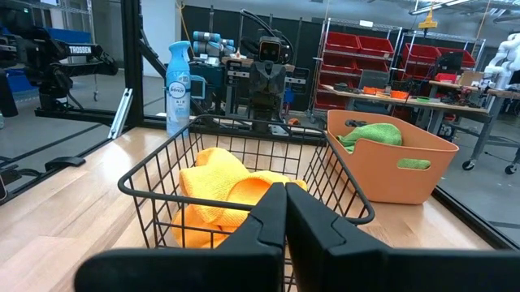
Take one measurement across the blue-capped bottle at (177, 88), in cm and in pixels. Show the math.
Physical span: about 5.6 cm
Opposite edges: (166, 88), (190, 88)
Span in pixels = 190 - 166 = 24 px
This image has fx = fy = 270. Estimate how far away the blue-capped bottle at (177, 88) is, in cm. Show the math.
Distance = focal length * physical span / span in pixels = 270 * 5.6 / 24 = 63.0 cm
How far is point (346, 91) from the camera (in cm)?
292.9
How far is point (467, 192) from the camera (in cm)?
241.1
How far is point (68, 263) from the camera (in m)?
0.281
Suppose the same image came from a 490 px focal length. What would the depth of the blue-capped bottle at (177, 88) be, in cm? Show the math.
Distance = focal length * physical span / span in pixels = 490 * 5.6 / 24 = 114.3 cm
